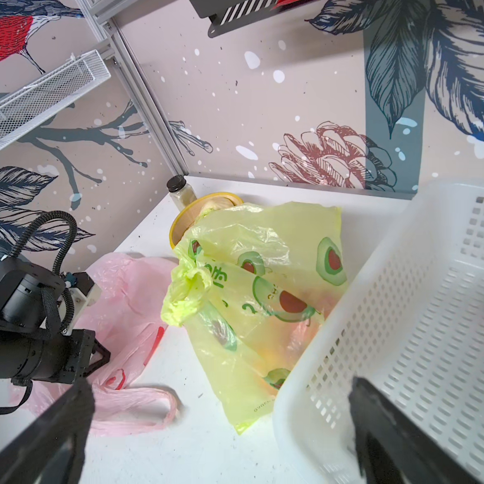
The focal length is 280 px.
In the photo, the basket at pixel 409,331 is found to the right of the gripper.
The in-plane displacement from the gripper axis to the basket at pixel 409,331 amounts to 22.9 cm to the right and 16.4 cm down.
